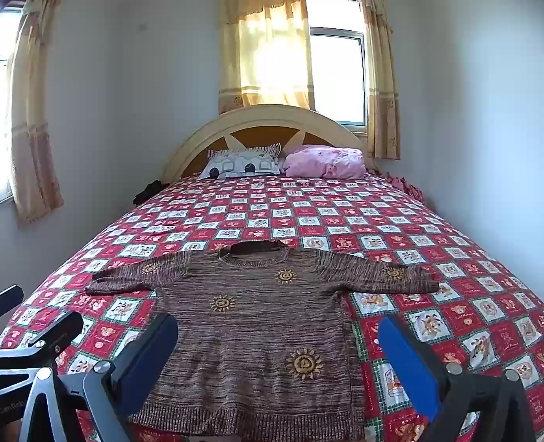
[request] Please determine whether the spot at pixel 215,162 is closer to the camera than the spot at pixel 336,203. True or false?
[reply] false
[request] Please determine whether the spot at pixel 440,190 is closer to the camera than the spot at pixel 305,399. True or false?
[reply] false
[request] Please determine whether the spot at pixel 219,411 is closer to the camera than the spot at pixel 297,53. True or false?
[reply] true
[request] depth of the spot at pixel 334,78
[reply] 1.80 m
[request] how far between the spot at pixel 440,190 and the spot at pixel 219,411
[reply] 2.33 m
